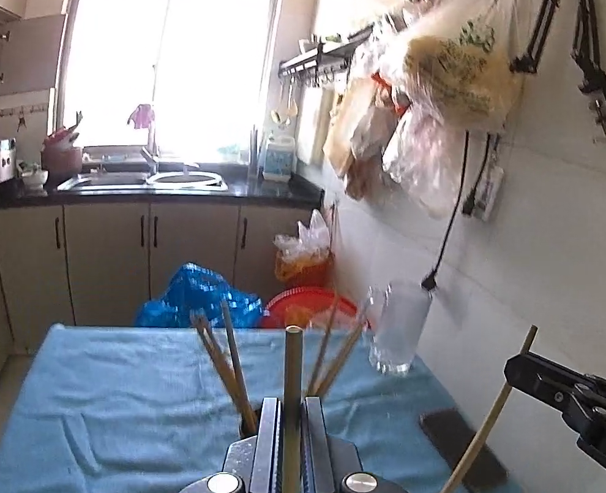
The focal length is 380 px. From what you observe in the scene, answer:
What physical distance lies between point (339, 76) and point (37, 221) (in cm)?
135.6

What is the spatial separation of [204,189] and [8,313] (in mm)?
1085

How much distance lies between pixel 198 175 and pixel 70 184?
614 mm

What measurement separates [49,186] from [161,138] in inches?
27.10

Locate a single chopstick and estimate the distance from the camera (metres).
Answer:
(293,393), 0.125 metres

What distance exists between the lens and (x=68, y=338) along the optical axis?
55.5 centimetres

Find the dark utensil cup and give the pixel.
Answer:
(246, 426)

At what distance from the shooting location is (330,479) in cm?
7.3

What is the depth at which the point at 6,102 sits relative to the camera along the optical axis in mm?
1441

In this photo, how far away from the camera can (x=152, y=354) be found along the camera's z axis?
56.8cm

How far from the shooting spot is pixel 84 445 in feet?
1.181

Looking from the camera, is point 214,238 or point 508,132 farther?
point 214,238

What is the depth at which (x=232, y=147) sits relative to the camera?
197.0 centimetres

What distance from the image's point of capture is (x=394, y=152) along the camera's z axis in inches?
31.87

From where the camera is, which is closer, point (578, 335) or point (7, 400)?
point (578, 335)

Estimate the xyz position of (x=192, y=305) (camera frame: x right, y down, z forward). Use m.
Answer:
(-0.301, 0.154, 0.985)

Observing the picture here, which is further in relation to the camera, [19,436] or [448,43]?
[448,43]

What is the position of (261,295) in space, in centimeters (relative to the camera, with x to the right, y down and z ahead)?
(-18.8, 22.0, 167.3)

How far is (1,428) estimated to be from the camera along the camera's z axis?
97.9 centimetres
